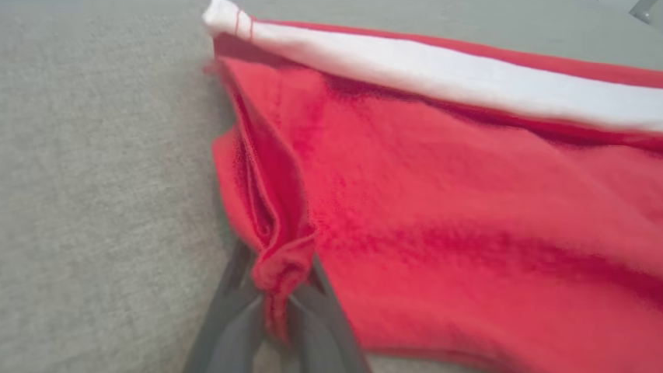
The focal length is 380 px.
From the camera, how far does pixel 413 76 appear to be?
0.151 meters

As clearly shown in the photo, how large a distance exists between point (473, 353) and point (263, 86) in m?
0.102

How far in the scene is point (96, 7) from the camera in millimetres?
176

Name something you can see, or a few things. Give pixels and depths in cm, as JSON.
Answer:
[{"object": "garment", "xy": [483, 224], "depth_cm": 11.7}]

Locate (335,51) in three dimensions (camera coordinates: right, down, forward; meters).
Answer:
(0.001, -0.049, 0.145)

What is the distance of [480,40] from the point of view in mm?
273

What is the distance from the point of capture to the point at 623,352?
0.110 m

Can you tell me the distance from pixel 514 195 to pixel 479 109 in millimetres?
43

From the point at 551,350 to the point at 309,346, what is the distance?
0.073 m

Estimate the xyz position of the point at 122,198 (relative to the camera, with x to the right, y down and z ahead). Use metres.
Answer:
(-0.061, 0.003, 0.105)

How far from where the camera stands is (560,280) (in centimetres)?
11.9

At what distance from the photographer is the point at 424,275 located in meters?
0.108

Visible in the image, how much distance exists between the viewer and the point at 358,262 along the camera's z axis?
0.345 feet

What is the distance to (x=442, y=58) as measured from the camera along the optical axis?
16.0 centimetres

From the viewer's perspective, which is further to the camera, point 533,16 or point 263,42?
point 533,16

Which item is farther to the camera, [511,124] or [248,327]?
[511,124]

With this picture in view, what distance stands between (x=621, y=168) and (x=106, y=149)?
195 mm

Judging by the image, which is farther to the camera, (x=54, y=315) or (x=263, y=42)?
(x=263, y=42)
